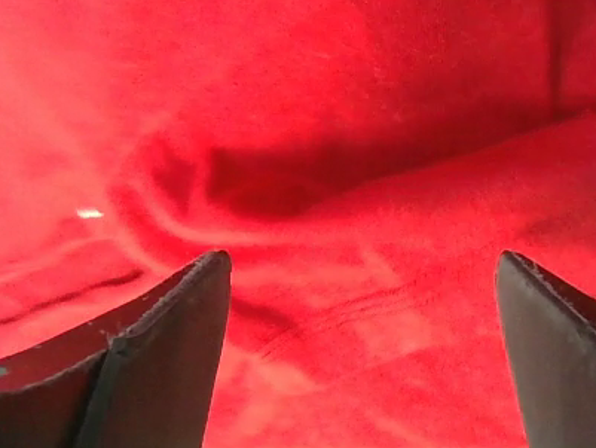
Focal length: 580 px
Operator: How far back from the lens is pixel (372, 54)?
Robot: 15.5 cm
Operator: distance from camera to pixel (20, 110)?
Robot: 26.1 cm
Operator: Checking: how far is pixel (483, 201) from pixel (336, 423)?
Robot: 14.2 cm
